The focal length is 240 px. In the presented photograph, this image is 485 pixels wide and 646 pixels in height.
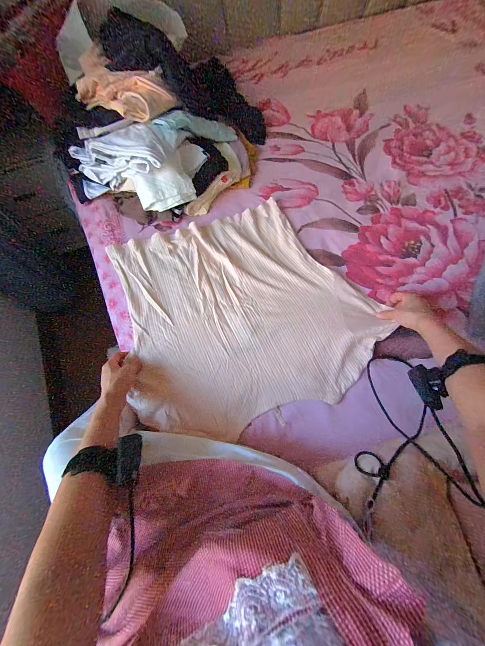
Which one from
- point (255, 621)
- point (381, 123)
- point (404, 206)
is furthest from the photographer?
point (381, 123)

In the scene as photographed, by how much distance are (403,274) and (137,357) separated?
0.702 meters

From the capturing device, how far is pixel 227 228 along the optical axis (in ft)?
2.234

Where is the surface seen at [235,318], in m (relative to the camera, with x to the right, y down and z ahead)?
(-0.016, -0.010, 0.589)

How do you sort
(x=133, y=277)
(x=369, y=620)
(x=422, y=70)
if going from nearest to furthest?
1. (x=369, y=620)
2. (x=133, y=277)
3. (x=422, y=70)

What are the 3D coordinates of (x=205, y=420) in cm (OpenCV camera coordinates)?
(-8.2, 21.6, 53.2)

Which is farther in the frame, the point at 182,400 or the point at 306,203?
the point at 306,203

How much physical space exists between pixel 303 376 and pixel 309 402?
2.24 inches

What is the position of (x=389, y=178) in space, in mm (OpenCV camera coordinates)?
(452, -445, 742)

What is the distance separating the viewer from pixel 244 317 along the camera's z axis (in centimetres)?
58.8

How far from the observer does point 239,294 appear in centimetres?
60.9

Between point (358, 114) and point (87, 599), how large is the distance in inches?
51.45

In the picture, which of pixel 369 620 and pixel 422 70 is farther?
pixel 422 70

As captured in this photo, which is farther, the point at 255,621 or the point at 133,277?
the point at 133,277

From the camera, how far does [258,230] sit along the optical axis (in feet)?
2.232

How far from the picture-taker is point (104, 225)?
26.55 inches

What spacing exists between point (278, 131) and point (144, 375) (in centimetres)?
85.4

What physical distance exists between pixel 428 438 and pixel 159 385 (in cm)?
55.0

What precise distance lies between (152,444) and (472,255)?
90.3cm

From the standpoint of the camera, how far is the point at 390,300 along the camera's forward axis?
0.603m

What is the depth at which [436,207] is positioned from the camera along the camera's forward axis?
2.286 feet

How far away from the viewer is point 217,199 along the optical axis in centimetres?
70.9

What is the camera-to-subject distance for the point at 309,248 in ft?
2.163
